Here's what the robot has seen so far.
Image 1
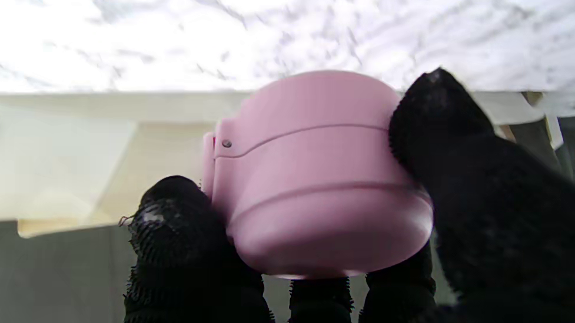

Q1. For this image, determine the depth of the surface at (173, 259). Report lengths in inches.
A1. 3.5 inches

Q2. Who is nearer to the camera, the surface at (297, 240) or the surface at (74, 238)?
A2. the surface at (297, 240)

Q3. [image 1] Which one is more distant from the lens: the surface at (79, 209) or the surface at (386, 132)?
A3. the surface at (79, 209)

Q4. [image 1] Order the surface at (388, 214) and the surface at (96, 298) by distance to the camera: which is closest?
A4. the surface at (388, 214)

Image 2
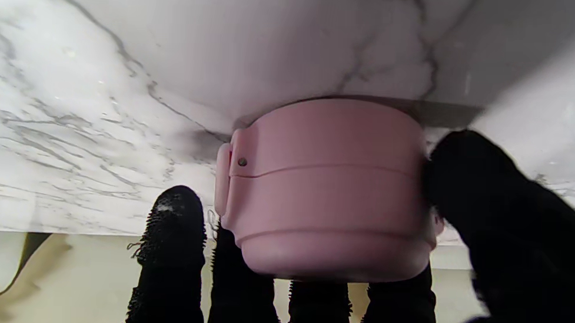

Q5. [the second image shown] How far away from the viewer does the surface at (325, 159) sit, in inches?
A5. 3.1 inches

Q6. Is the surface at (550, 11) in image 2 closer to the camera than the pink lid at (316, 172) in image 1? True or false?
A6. true

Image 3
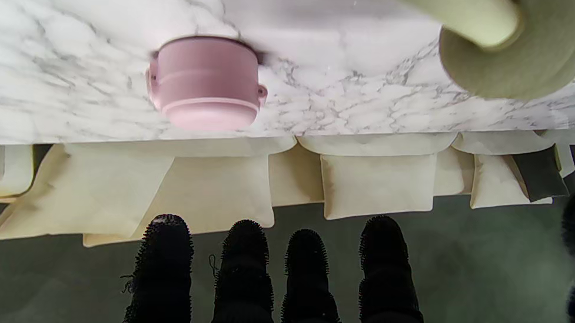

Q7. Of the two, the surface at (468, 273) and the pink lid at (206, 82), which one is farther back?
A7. the surface at (468, 273)

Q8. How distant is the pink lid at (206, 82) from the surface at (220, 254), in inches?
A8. 19.0 inches

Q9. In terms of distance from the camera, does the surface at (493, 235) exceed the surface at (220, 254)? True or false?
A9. true

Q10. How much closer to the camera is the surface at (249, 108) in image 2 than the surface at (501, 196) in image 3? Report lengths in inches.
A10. 29.4 inches

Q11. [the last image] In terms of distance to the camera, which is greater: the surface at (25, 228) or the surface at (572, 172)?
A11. the surface at (572, 172)

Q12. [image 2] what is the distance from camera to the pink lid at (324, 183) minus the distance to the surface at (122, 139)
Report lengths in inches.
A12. -1.8 inches

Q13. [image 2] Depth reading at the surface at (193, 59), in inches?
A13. 3.1 inches

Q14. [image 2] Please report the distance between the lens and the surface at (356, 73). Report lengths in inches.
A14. 3.1 inches

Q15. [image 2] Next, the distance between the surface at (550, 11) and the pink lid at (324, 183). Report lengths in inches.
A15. 2.3 inches

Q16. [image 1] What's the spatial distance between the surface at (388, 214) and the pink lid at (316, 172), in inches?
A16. 0.9 inches

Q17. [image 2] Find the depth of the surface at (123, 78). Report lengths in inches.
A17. 3.4 inches

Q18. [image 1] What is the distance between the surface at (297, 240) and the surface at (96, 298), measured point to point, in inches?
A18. 18.2 inches

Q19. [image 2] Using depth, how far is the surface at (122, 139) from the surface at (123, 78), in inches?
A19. 1.7 inches

